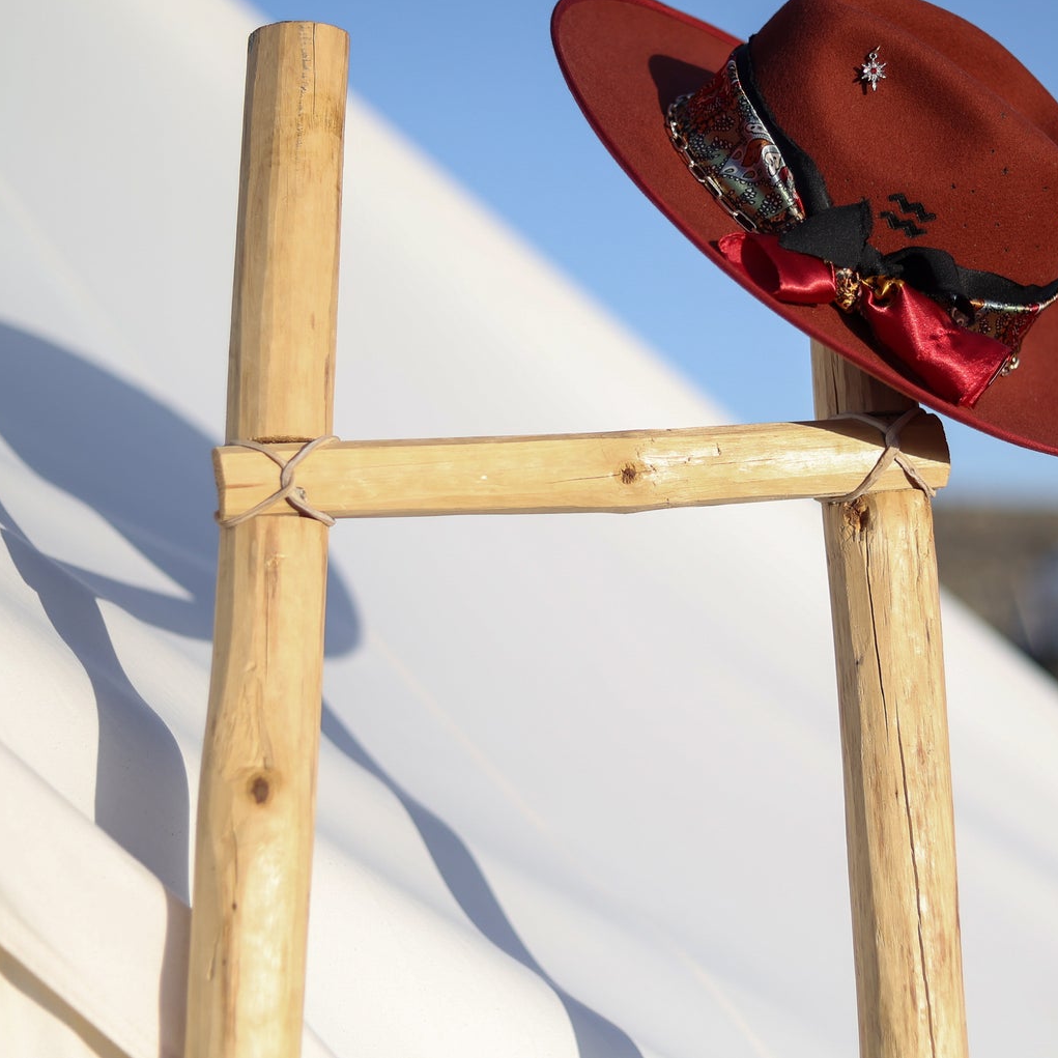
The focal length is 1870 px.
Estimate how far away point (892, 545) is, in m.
0.978
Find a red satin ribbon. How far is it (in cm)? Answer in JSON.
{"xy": [883, 316], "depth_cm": 95.8}
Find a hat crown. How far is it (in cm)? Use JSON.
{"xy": [928, 131], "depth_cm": 96.5}
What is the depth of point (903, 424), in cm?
99.2
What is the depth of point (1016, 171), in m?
0.961
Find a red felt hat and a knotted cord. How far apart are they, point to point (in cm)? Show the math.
Red felt hat: at (877, 195), depth ~ 97.0 cm
Knotted cord: at (288, 483), depth ~ 90.9 cm
Offset in the image plane ~ 32.8 cm
Depth offset = 97.0 - 90.9 = 6.1 cm
Total distance = sqrt(offset in the image plane**2 + depth offset**2) = sqrt(32.8**2 + 6.1**2) = 33.4 cm
